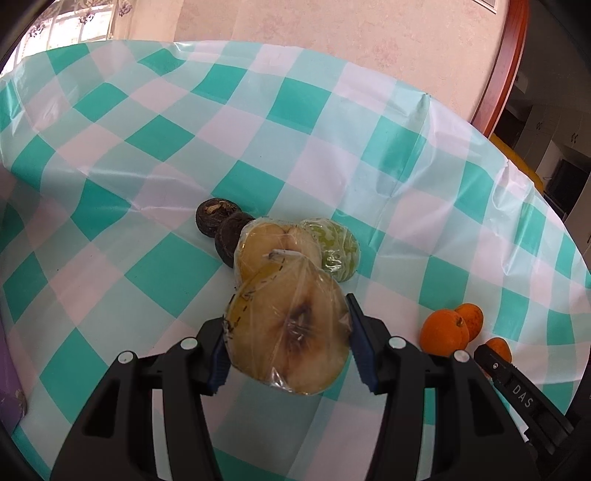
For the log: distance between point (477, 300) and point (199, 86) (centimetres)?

42.2

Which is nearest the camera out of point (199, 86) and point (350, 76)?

point (350, 76)

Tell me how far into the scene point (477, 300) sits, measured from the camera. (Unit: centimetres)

18.6

